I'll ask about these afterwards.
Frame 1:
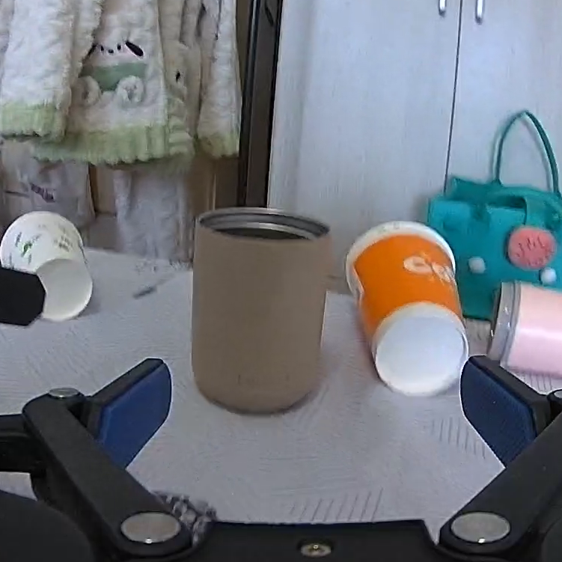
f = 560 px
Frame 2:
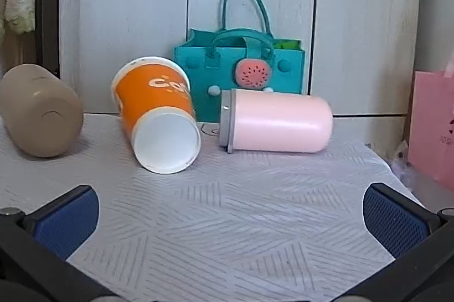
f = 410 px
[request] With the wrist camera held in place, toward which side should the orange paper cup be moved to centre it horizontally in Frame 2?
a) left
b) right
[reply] b) right
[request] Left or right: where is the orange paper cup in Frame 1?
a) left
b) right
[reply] b) right
